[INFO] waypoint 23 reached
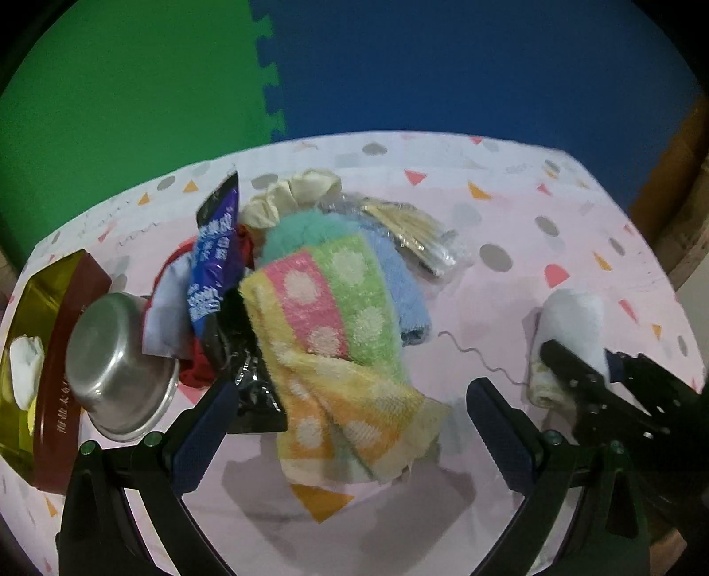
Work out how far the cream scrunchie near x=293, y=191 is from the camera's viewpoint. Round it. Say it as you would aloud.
Eighteen centimetres.
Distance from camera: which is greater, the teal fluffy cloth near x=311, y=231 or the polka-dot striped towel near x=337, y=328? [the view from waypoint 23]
The teal fluffy cloth.
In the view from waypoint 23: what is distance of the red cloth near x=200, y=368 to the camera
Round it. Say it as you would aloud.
Fourteen centimetres.
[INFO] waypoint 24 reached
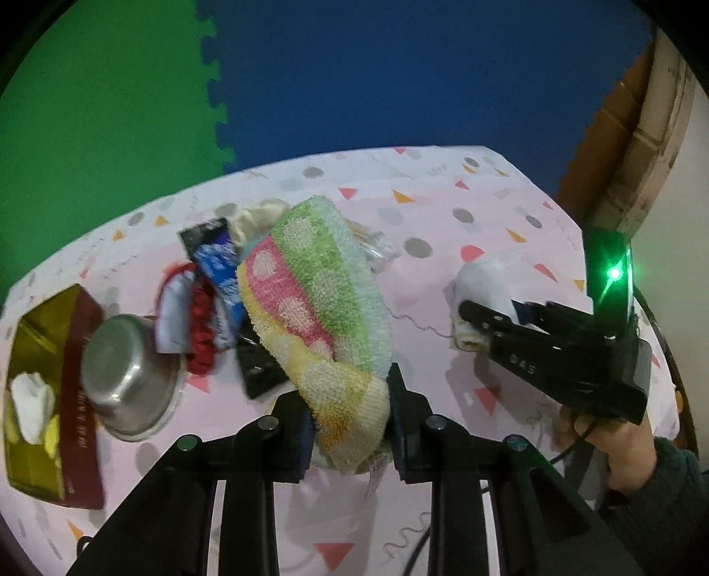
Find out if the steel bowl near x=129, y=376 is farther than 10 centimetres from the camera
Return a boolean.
True
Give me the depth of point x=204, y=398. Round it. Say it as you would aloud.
Nineteen centimetres.
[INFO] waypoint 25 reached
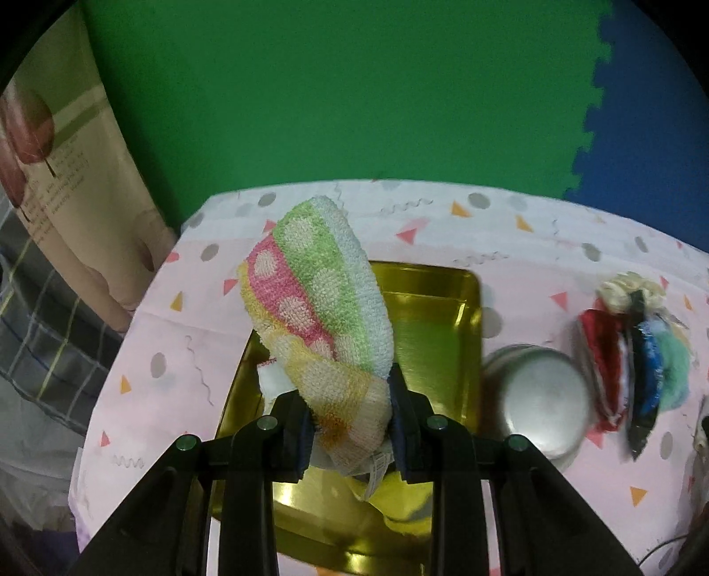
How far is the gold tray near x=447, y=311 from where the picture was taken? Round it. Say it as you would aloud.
Twenty-five centimetres.
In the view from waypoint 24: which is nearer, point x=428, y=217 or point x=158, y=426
Point x=158, y=426.
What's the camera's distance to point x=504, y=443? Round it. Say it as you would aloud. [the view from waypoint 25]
Seven centimetres.
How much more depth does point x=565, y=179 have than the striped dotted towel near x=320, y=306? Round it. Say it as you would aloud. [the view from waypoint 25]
Nineteen centimetres.
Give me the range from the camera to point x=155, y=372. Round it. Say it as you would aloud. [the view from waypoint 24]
Seventeen centimetres.
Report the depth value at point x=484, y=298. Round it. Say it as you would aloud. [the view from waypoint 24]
Twenty-two centimetres.
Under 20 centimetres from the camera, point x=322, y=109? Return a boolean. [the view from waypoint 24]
False
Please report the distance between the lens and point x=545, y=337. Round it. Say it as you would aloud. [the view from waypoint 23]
Fifteen centimetres.
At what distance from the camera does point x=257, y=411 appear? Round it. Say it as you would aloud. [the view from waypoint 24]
Nineteen centimetres.
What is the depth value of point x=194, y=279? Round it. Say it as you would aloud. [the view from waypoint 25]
Thirty-three centimetres.
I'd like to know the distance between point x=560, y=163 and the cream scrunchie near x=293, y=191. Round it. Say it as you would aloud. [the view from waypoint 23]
Forty-eight centimetres.
